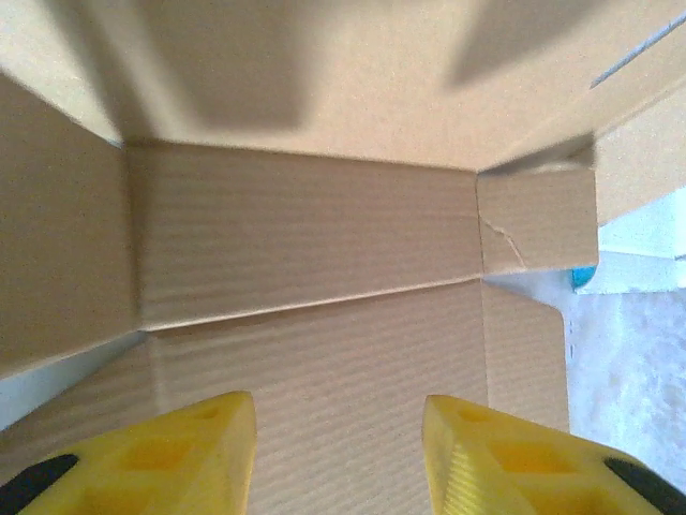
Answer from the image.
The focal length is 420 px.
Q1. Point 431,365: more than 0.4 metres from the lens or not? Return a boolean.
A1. false

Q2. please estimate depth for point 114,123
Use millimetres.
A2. Roughly 102 millimetres.

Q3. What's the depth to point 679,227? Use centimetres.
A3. It's roughly 36.7 centimetres from the lens.

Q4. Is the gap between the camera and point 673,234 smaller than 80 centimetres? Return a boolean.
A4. true

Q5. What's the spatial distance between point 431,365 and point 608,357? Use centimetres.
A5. Roughly 17.4 centimetres in a straight line.

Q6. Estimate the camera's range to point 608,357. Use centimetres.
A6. Its depth is about 27.4 centimetres.

